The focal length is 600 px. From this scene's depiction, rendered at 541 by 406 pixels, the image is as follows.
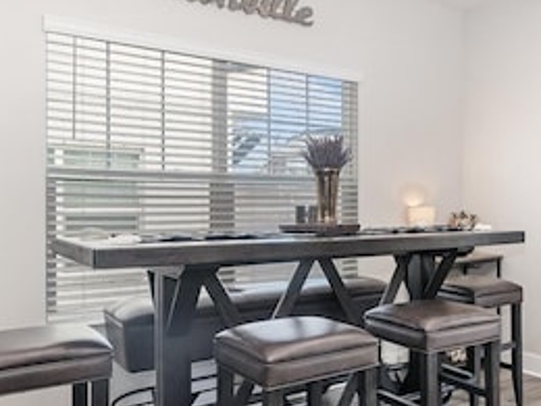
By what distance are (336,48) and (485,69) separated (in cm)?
124

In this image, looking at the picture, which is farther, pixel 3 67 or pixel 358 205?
pixel 358 205

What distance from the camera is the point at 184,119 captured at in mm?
3529

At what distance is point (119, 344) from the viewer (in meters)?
3.02

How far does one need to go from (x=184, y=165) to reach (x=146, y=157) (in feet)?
0.66

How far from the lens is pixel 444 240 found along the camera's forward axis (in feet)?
7.96

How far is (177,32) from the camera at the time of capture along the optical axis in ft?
11.5

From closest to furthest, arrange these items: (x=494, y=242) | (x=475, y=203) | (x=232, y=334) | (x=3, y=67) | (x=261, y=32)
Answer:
(x=232, y=334), (x=494, y=242), (x=3, y=67), (x=261, y=32), (x=475, y=203)

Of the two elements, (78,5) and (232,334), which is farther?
(78,5)

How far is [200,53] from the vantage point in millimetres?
3536

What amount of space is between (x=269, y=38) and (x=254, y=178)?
85 cm

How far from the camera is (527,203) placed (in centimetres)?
397

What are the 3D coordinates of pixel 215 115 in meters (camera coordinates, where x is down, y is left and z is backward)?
(-0.50, 0.27, -3.62)

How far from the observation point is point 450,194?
14.7 feet

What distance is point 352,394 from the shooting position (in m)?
2.72

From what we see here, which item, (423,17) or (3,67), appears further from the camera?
(423,17)

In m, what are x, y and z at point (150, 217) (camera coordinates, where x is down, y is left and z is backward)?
(0.08, 0.59, -3.45)

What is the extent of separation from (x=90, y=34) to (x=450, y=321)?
226 centimetres

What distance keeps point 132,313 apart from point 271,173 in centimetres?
123

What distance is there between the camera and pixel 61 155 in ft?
10.7

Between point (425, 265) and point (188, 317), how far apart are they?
3.93ft

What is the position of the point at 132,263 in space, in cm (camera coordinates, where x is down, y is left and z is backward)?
(17, 36, -185)

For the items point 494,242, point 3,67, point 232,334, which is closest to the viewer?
point 232,334
